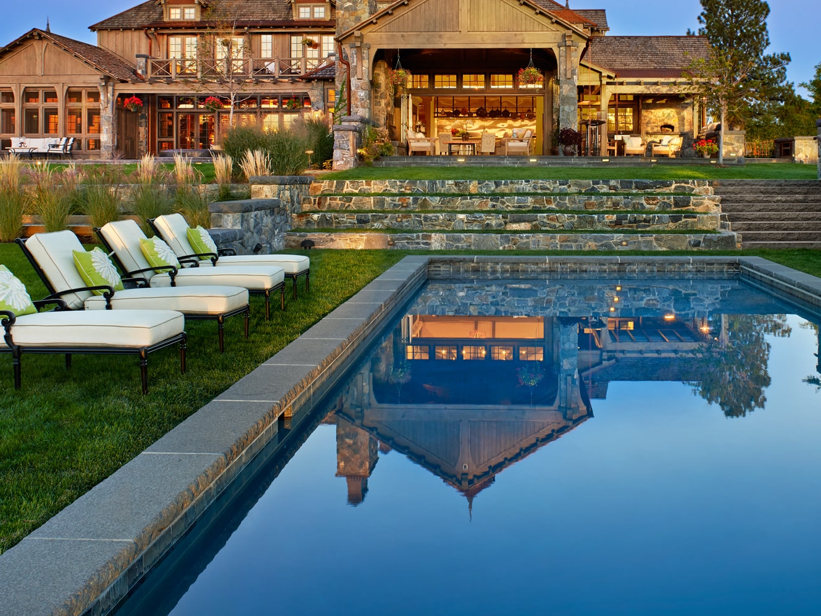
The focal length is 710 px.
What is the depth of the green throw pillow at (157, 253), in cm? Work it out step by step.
Edges: (140, 238), (179, 266)
Real size ≈ 44.5 cm
Apparent size = √((179 − 140)² + (266 − 238)²) = 48 px
Distance = focal length × real size / apparent size = 710 × 44.5 / 48 = 658.2 cm
